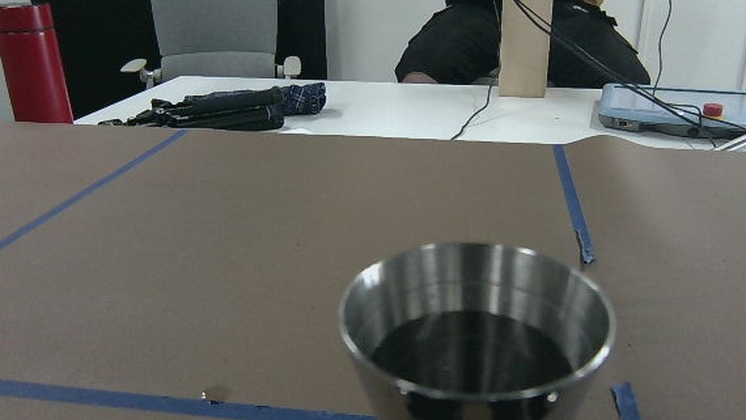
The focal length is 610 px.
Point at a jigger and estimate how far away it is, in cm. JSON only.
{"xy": [478, 343], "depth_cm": 22.8}
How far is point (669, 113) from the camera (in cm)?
98.9
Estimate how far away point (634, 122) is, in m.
0.99
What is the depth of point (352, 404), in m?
0.28
